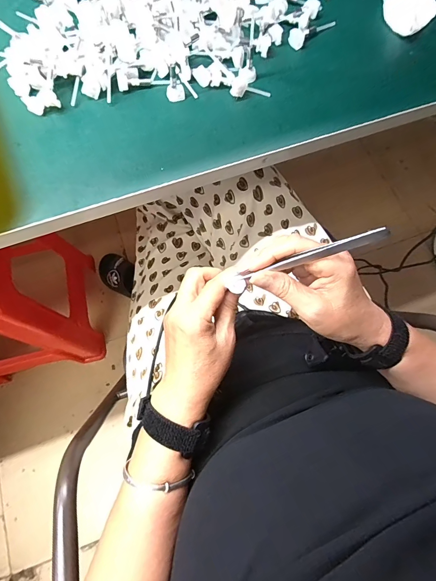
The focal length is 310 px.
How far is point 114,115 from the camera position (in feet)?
1.093

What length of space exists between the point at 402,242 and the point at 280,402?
1.012 m

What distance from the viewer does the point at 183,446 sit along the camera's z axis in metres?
0.276

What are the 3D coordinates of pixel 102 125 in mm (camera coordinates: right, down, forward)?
(-122, -175, 330)

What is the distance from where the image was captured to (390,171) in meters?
1.061

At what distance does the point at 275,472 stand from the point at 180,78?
15.49 inches

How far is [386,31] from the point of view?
37.9 centimetres

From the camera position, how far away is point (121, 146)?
1.062 feet

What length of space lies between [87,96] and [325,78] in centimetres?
26.8

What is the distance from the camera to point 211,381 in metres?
0.284

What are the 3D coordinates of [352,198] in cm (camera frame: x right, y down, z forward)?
(51.7, -35.4, 120.4)

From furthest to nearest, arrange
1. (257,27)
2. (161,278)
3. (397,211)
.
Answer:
(397,211)
(161,278)
(257,27)

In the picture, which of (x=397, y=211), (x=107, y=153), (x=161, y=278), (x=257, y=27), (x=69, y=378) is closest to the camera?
(x=107, y=153)

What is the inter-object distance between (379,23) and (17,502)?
127.0cm

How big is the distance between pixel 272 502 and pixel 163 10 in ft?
1.583

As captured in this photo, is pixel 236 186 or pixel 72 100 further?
pixel 236 186

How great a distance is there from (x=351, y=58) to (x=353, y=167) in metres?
0.863

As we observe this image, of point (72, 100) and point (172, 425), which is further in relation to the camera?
point (72, 100)

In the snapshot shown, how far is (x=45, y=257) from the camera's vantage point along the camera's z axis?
81.2 centimetres

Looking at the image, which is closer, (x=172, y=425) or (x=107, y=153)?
(x=172, y=425)

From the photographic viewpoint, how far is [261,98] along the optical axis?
345 millimetres

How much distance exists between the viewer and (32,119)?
328mm

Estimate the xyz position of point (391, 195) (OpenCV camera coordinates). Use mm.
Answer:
(599, -329, 1086)
